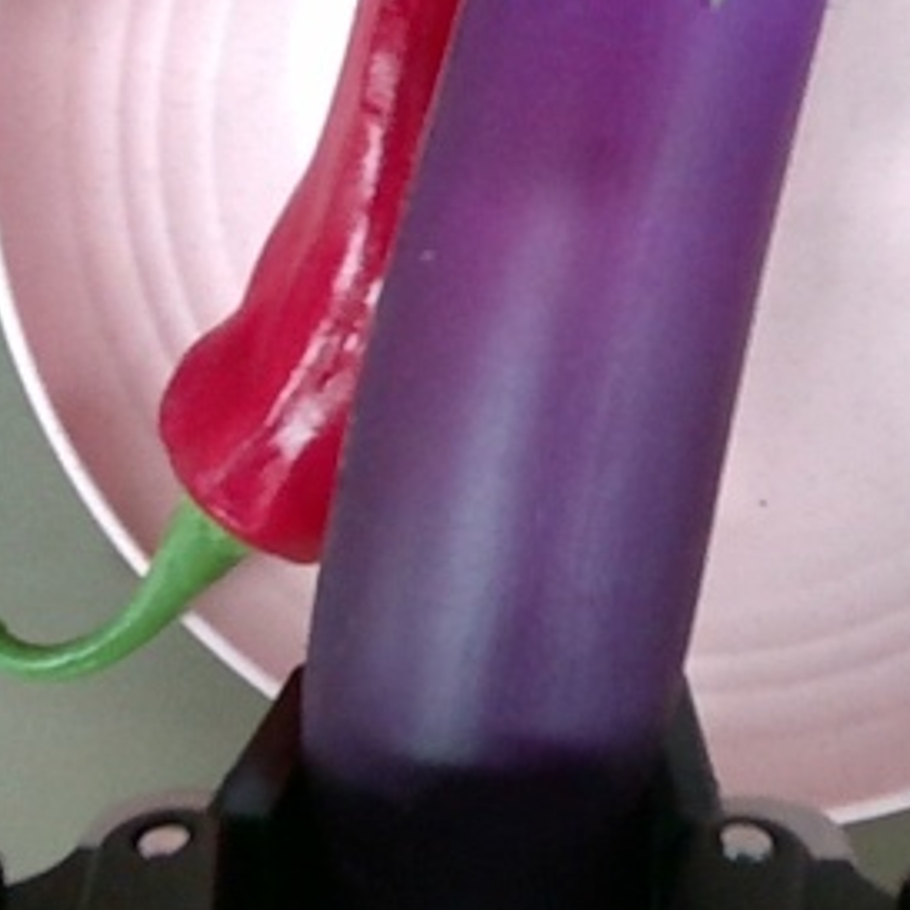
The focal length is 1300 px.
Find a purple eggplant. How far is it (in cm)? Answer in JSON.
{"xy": [561, 328], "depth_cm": 11.4}
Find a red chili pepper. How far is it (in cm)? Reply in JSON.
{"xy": [258, 401], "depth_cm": 17.5}
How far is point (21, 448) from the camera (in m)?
0.230
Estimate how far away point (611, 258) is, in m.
0.113
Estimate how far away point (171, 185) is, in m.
0.199
